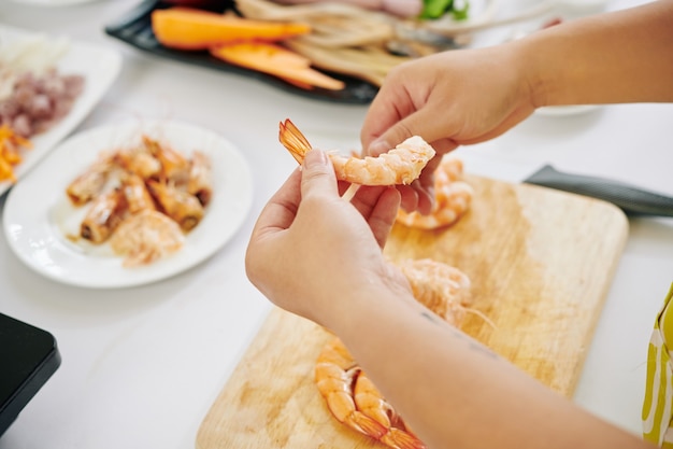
Operator: Can the hand, opened 1.1 inches, get around the cooked shrimp at <367, 166>? Answer yes or no.
Robot: Yes
Operator: Estimate how far from the lens the sliced carrot at <215, 28> is. I need it in inches.
Robot: 37.3 inches
Operator: How long is the sliced carrot at <215, 28>? I need it in inches.
Robot: 6.0 inches
